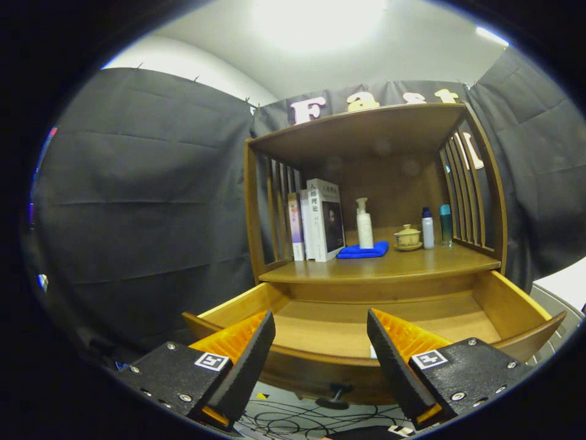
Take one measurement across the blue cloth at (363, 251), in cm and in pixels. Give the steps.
Actual span ≈ 14.8 cm
Edges: (338, 255), (388, 248)
Apparent span = sqrt((388 - 338)^2 + (255 - 248)^2) = 50 px
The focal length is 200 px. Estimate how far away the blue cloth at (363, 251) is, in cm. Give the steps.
Depth = focal length * actual span / apparent span = 200 * 14.8 / 50 = 59.2 cm
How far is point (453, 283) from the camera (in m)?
0.374
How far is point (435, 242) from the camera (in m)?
0.585
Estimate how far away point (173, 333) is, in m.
0.614
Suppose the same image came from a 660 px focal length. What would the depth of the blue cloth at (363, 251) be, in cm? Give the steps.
Depth = focal length * actual span / apparent span = 660 * 14.8 / 50 = 195.4 cm
